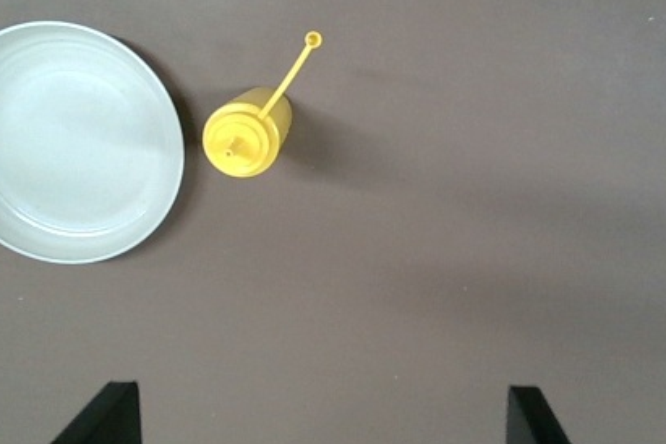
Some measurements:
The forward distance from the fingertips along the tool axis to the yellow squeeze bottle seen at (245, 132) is 22.6 cm.
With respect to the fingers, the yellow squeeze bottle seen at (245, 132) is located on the left.
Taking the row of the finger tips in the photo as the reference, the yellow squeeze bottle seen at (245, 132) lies above it.
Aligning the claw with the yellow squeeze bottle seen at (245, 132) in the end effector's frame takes 6.3 cm to the left and 5.8 cm up.
